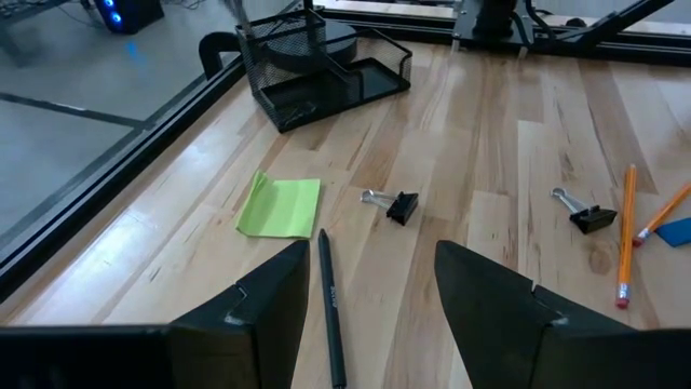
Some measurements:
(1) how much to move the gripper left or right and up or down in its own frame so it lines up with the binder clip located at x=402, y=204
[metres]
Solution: Right 0.042m / down 0.068m
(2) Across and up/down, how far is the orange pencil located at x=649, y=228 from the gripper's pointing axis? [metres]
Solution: Right 0.264m / down 0.079m
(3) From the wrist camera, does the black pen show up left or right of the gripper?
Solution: Left
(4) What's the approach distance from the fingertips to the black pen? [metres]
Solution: 0.185m
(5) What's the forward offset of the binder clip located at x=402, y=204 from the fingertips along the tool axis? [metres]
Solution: 0.223m
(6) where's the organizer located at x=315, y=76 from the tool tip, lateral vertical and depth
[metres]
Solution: Left 0.057m / up 0.048m / forward 0.423m
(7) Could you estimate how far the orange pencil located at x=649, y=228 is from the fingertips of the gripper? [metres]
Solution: 0.335m
